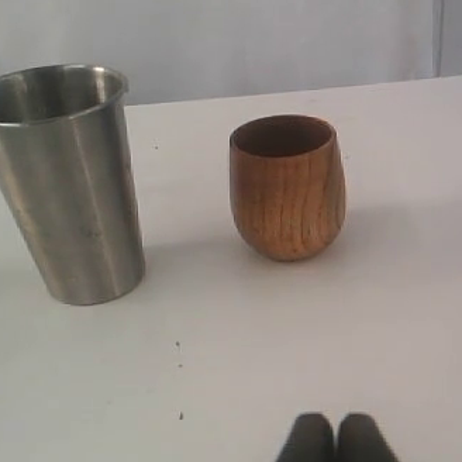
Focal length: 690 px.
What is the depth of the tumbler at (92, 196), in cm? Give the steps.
Real span ≈ 14.4 cm
Edges: (29, 69), (137, 285)
Span in the image = √((137 − 29)² + (285 − 69)²) = 241 px
Depth = focal length × real span ÷ span in the image = 690 × 14.4 ÷ 241 = 41.2 cm
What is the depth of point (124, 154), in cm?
41.3
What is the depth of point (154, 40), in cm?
77.1
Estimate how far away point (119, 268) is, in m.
0.442
